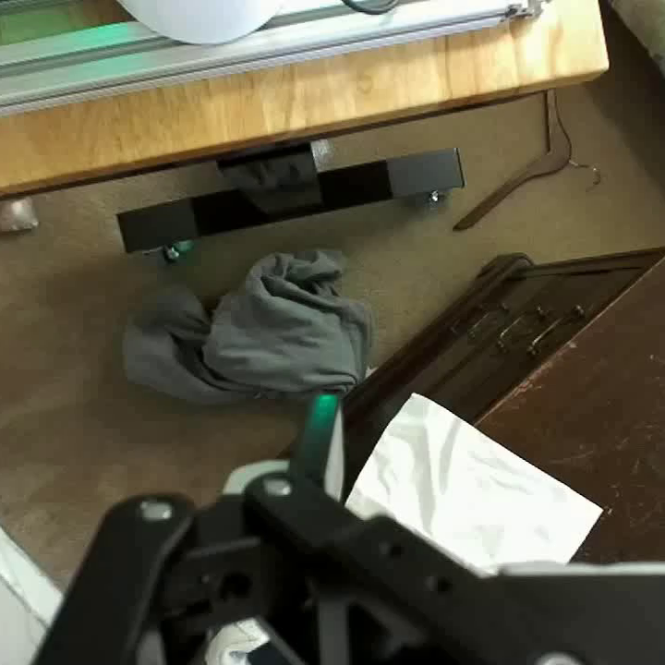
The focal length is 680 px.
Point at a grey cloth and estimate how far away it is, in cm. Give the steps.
Position in the image: (274, 332)
Edge pixels: (124, 338), (369, 321)
Size in the image = √((369 - 124)² + (338 - 321)²) = 246 px
Physical size ≈ 46.2 cm
Depth = focal length · physical size / size in the image = 680 · 46.2 / 246 = 127.7 cm
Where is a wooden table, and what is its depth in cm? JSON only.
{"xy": [265, 102], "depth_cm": 59.1}
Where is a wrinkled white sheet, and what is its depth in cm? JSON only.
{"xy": [472, 485], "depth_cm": 58.8}
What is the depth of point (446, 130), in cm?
133.0
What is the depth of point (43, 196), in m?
1.29
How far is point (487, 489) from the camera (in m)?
0.59
